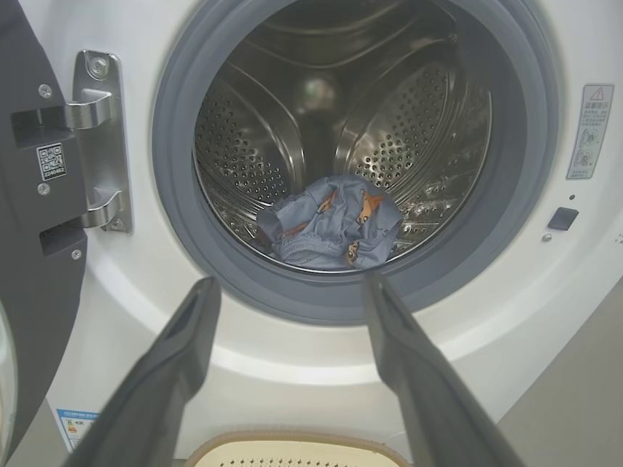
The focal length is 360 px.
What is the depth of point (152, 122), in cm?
24.6
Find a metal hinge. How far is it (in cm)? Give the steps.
Pixel: (89, 114)
Edges: (75, 64), (89, 227)
Apparent size = √((89 − 75)² + (227 − 64)²) = 164 px
Physical size ≈ 10.8 cm
Depth = focal length × physical size / apparent size = 360 × 10.8 / 164 = 23.7 cm
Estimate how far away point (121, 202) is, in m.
0.273
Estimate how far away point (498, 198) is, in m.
0.315
